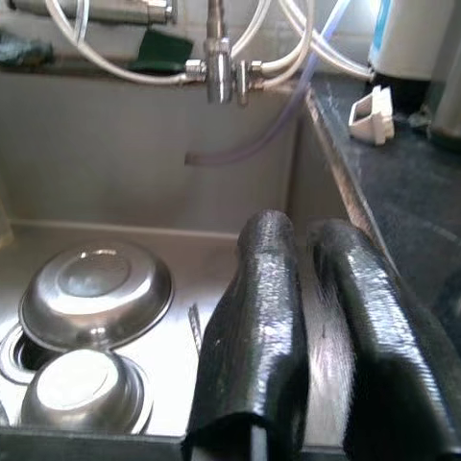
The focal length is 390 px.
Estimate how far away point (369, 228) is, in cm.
20.3
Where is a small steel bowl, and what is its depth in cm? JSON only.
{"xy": [100, 293], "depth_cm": 45.3}
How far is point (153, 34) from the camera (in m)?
0.473
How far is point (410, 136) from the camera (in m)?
0.320
